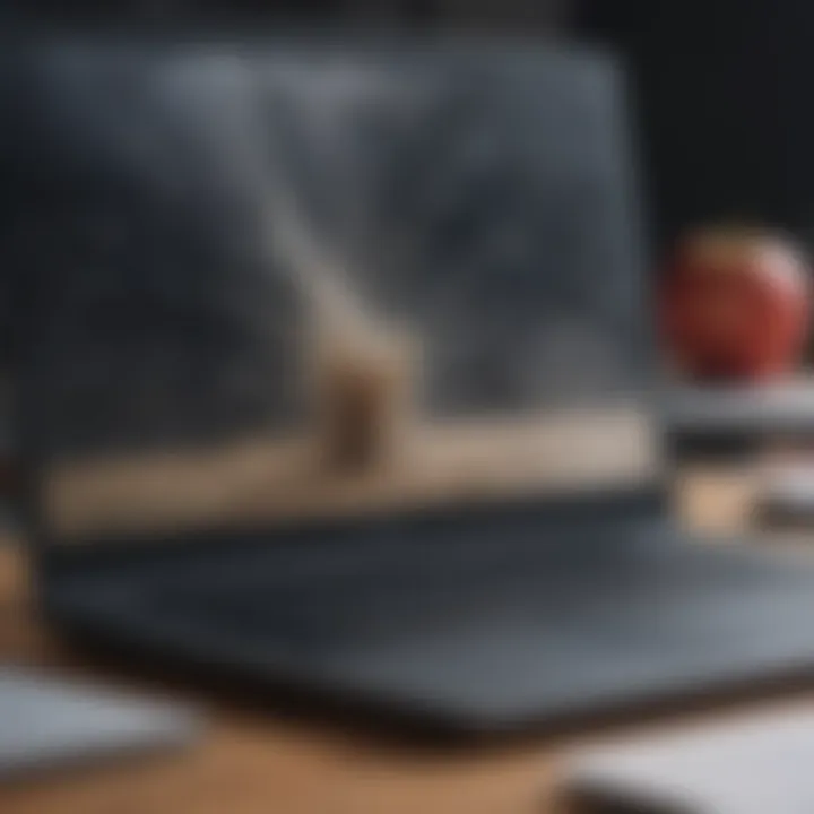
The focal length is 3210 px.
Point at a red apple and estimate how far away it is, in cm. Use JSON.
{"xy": [735, 305], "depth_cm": 175.6}
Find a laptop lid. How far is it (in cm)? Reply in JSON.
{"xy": [325, 282], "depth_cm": 128.7}
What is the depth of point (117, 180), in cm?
124.2
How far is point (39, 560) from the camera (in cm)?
120.1
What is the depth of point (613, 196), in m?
1.409
